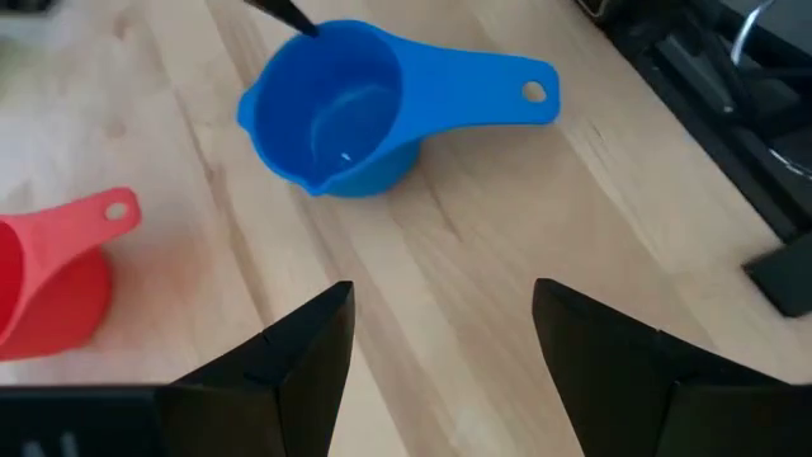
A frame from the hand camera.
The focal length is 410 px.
**Starting your eye at the bright blue cup at (359,89) in the image and moving it to the orange measuring cup at (55,268), does your gaze move left or right?**
left

**Dragging a cursor across the photo from the left edge to the right edge, which would it pass first, the bright blue cup at (359,89) or the orange measuring cup at (55,268)?**
the orange measuring cup

**Suppose a haze effect is added that grows stronger toward the top of the picture; which of the bright blue cup at (359,89) or the orange measuring cup at (55,268) looks hazier?**
the bright blue cup

